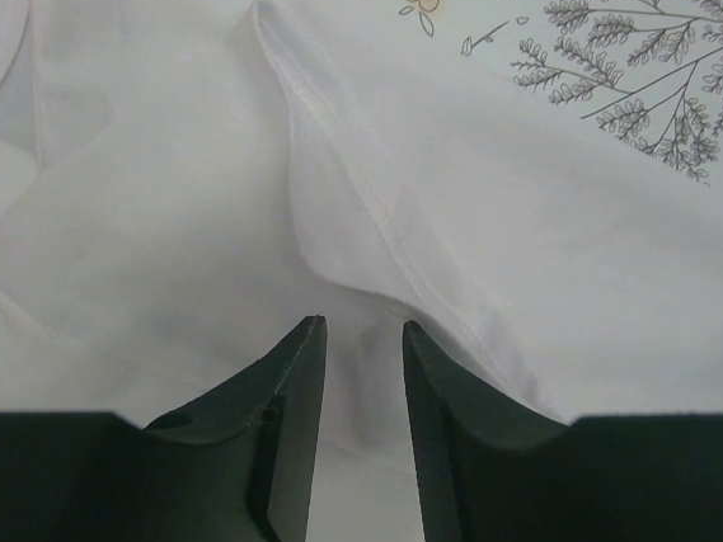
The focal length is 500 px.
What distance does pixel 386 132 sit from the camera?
168mm

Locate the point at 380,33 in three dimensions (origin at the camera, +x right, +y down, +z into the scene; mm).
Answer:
(6, -79, 166)

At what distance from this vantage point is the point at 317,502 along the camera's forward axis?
174mm

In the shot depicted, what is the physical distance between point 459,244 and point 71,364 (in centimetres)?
14.0

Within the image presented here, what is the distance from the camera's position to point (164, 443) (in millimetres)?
41

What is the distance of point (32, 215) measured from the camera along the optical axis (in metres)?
0.165

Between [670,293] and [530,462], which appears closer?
[530,462]

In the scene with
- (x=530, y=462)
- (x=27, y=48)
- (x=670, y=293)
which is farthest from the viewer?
(x=670, y=293)

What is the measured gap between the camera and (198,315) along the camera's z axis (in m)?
0.167

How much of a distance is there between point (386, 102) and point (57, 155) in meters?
0.111

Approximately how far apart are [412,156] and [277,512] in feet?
0.413

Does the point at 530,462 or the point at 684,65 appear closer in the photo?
the point at 530,462

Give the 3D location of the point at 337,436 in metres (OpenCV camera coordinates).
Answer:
(-0.008, 0.056, 0.170)

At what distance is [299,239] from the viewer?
16.2cm

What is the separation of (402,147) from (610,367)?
0.109 meters

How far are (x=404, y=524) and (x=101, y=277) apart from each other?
138mm

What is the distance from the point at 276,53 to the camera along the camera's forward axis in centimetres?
16.0

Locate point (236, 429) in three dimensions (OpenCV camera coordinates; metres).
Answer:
(-0.017, 0.022, 0.068)

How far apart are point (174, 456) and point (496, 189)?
0.502 feet

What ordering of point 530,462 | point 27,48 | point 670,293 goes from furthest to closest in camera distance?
point 670,293
point 27,48
point 530,462

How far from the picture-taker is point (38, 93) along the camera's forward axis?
6.39 inches

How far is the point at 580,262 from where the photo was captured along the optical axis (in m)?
0.179
